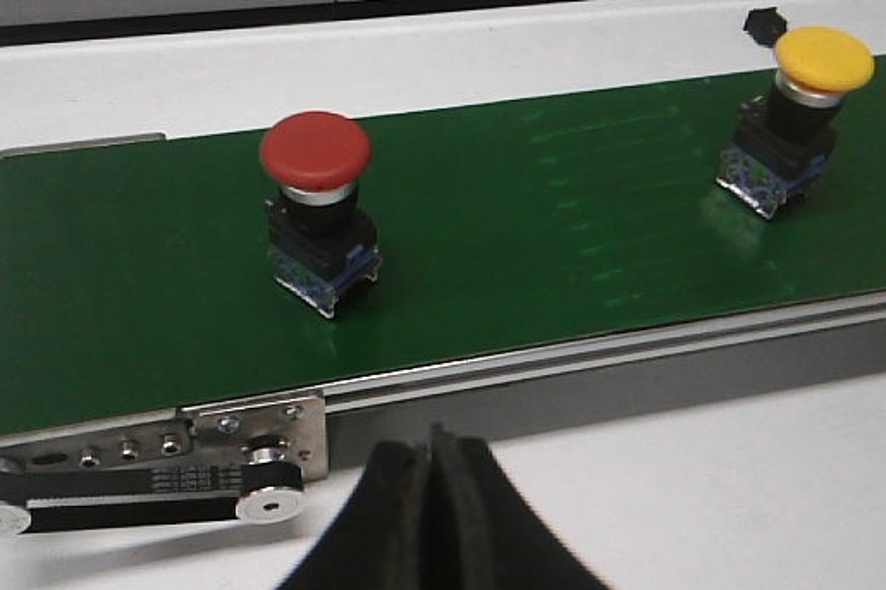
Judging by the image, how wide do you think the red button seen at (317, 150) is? Around 3.7 cm across.
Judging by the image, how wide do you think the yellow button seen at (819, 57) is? Around 3.6 cm across.
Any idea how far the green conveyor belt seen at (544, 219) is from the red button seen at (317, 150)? approx 12.9 cm
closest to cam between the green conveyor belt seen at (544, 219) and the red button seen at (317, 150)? The red button.
